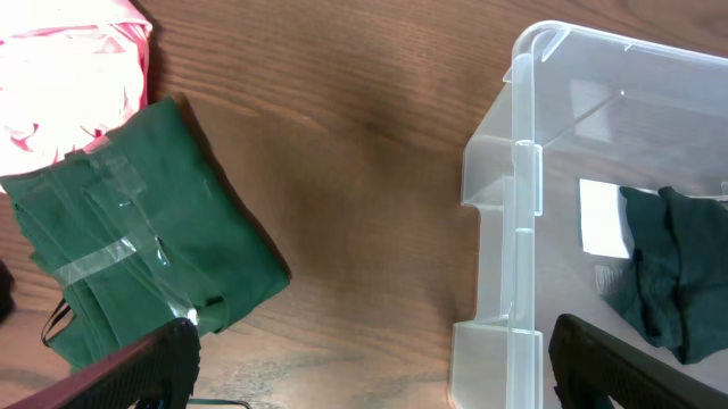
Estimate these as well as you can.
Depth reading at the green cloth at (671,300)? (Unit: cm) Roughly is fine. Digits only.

33

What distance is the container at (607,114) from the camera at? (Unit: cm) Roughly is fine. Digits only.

30

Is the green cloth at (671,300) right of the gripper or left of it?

right

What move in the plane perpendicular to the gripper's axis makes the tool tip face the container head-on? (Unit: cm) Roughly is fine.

right 20 / up 1

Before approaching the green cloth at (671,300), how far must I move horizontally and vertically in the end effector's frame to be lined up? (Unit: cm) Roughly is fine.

right 27 / down 15

